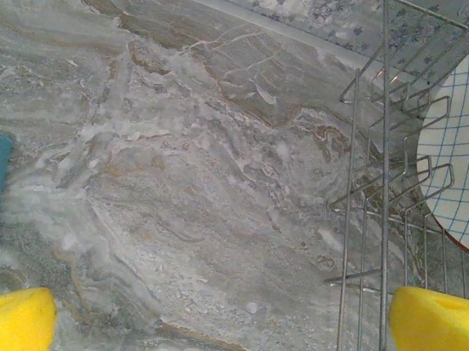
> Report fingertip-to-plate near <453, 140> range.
0.361 metres
